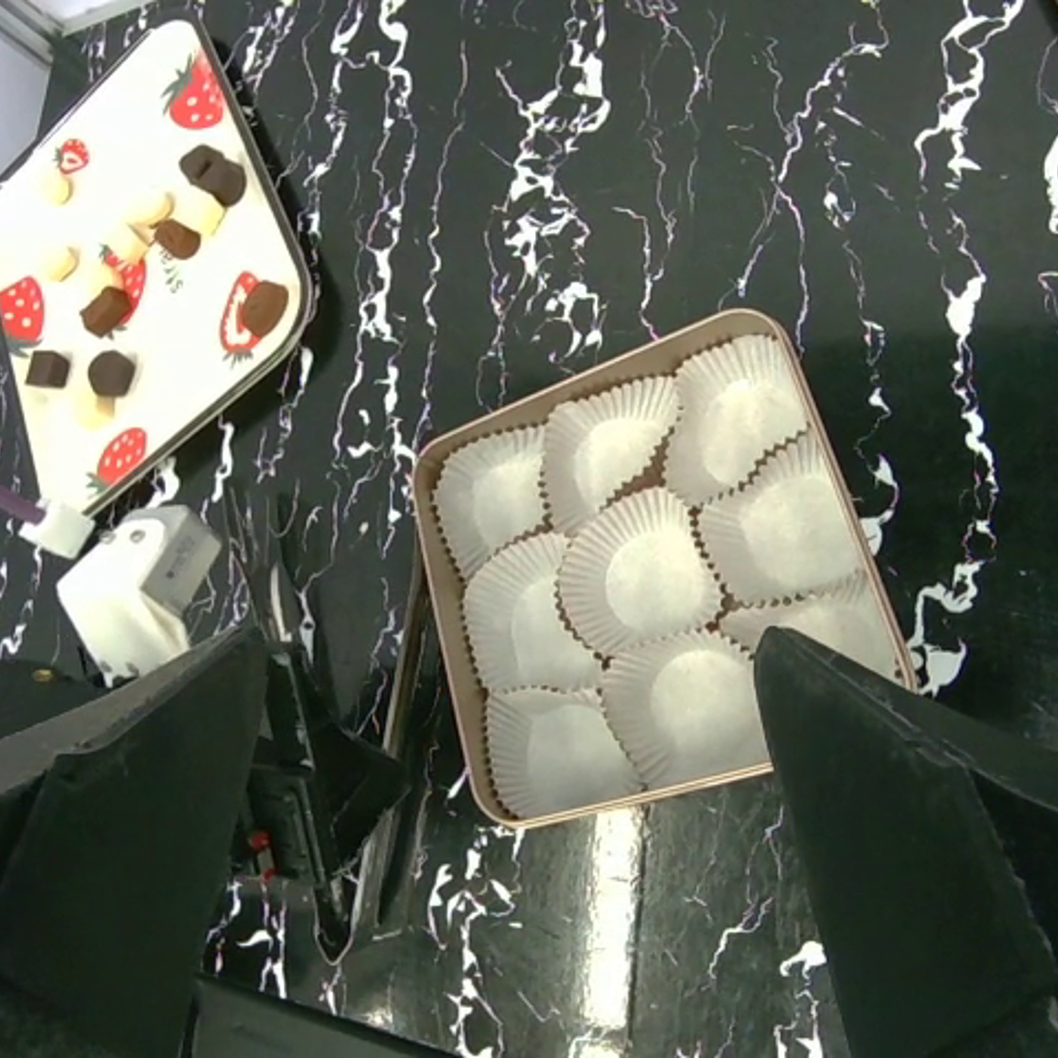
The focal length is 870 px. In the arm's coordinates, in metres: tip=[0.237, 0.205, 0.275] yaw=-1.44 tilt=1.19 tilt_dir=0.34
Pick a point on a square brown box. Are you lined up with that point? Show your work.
Square brown box: pixel (657, 358)
Where the gripper would land if lowered vertically: (799, 724)
Error right in the image ≈ -0.039 m
Error up in the image ≈ 0.162 m
Image right, in the arm's axes = (cos(yaw), sin(yaw)) = (cos(-1.44), sin(-1.44)) = (0.130, -0.991)
Image up, in the arm's axes = (-sin(yaw), cos(yaw)) = (0.991, 0.130)
Move = error right × image right + error up × image up = -0.039 × (0.130, -0.991) + 0.162 × (0.991, 0.130) = (0.155, 0.060) m
Target = tip + move = (0.237, 0.205) + (0.155, 0.060) = (0.392, 0.265) m
Distance to move = √(0.155² + 0.060²) = 0.166 m
Lined up (within 0.02 m)? 0.166 ≥ 0.02, so no
